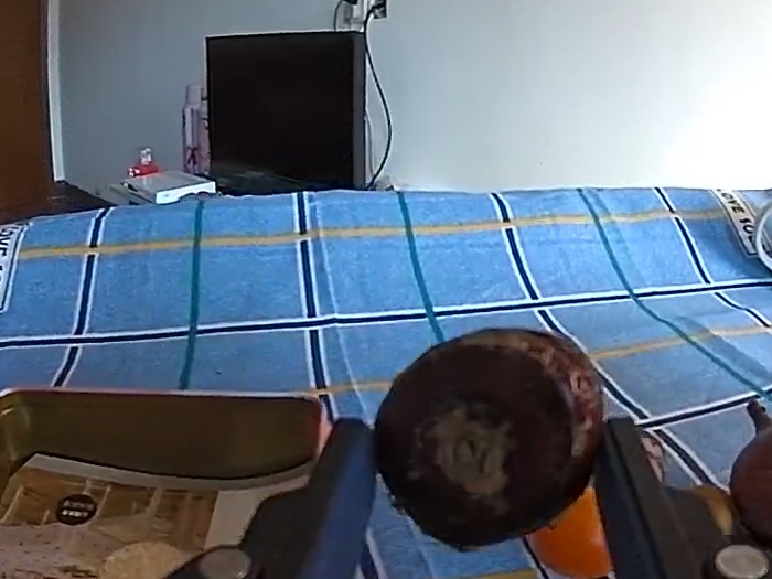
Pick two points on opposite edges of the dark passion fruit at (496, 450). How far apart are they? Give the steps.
True span ≈ 3.6 cm
Edges: (461, 336), (522, 535)
Apparent span = √((522 - 461)² + (535 - 336)²) = 208 px
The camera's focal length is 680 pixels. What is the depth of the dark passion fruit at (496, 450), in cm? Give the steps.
Distance = focal length × true span / apparent span = 680 × 3.6 / 208 = 11.8 cm
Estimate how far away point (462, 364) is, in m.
0.113
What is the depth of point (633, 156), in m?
1.421
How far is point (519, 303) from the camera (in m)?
0.472
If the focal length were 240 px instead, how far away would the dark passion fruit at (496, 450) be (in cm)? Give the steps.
Distance = focal length × true span / apparent span = 240 × 3.6 / 208 = 4.2 cm
